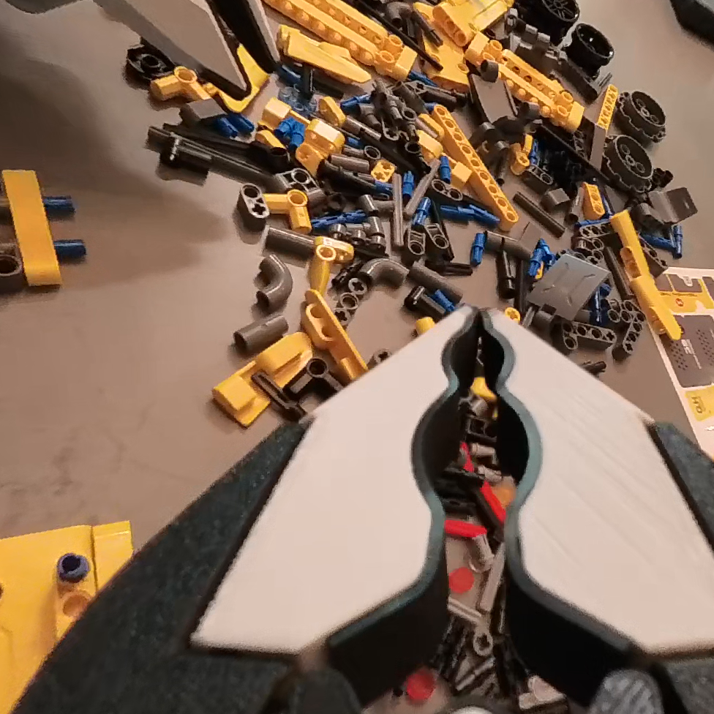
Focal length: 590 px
(1) Please report the distance between the lens and the point at (373, 116). Roughly is fine.
Solution: 27 cm
(2) how far away is the point at (451, 156) from the camera in this shot
Roughly is fine.
Solution: 29 cm
(3) Work out how far the point at (423, 197) is from the camera's viewpoint. Roughly is fine.
Solution: 26 cm
(4) Is the point at (339, 421) set back farther from the camera than the point at (295, 311)? Reply YES or NO.
Solution: NO
(5) What is the distance between the camera and the point at (260, 141)? Roughly is fine.
Solution: 24 cm
